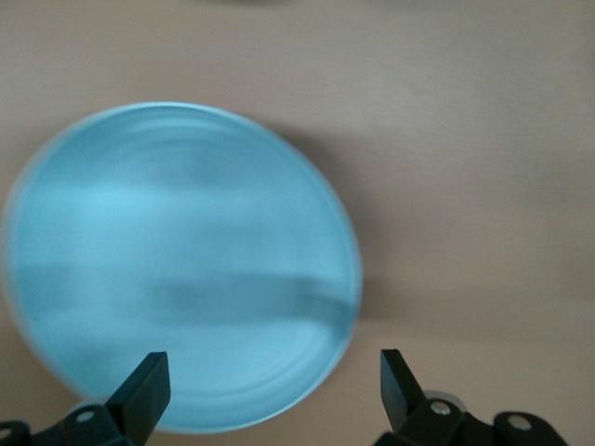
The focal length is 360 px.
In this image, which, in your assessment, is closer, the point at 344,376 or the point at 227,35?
the point at 227,35

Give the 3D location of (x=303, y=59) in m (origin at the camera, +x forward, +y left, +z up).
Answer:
(0.192, -0.002, 0.089)

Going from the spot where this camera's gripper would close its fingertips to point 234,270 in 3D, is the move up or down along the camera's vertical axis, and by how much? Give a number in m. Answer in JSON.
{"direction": "up", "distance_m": 0.031}

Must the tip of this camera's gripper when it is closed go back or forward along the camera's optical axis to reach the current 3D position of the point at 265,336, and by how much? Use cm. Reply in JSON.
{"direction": "forward", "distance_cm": 6.7}

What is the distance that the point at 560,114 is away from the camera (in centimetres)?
19.4

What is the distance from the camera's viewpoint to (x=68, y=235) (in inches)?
8.57

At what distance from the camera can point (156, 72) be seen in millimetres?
197

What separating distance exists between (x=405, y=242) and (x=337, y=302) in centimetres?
5.5

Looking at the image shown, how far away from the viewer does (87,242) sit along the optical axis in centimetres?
22.1

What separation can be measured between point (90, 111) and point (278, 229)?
12.7 cm

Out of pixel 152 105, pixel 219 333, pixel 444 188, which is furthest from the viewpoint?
pixel 219 333

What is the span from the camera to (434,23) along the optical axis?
0.186 m

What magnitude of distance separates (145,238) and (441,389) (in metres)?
0.216

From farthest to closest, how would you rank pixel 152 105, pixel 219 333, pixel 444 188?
pixel 219 333, pixel 444 188, pixel 152 105

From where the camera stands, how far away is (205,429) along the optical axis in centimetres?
22.9

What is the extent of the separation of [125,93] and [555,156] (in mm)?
244

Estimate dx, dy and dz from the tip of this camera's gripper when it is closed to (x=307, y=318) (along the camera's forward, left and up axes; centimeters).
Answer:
(6.0, -1.5, 0.1)

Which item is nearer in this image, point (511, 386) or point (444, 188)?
point (444, 188)

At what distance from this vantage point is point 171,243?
22.0 centimetres

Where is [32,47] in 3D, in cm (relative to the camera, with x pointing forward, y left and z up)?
(19.6, 14.7, 9.7)

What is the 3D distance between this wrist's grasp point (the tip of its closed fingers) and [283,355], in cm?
7.0

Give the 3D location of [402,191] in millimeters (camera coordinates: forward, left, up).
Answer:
(208, -59, 19)

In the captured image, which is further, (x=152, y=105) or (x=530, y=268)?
(x=530, y=268)

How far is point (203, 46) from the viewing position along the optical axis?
7.59 inches

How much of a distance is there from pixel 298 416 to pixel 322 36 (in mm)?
241

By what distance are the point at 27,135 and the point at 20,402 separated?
0.189 m

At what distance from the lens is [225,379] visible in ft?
0.783
